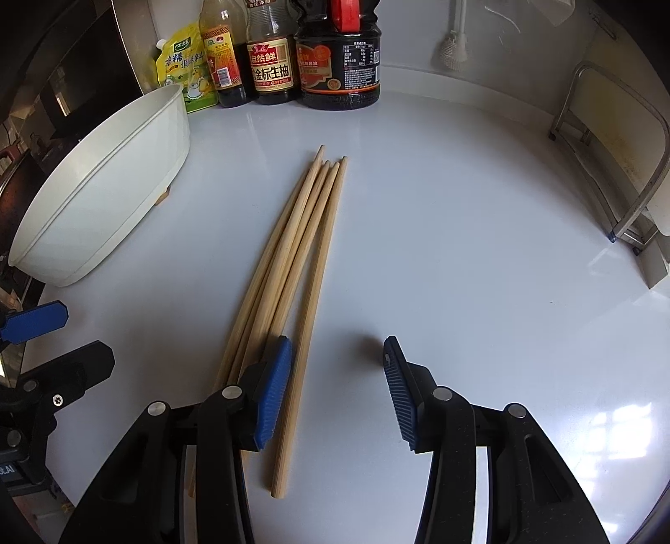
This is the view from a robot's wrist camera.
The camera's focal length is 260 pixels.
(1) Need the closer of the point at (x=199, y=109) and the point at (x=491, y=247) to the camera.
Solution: the point at (x=491, y=247)
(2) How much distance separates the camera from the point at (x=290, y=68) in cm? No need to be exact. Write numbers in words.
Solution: twenty-four centimetres
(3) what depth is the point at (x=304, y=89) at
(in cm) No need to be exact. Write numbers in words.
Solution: twenty-four centimetres
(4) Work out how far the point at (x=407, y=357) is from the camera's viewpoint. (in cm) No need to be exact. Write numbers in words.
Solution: thirteen centimetres
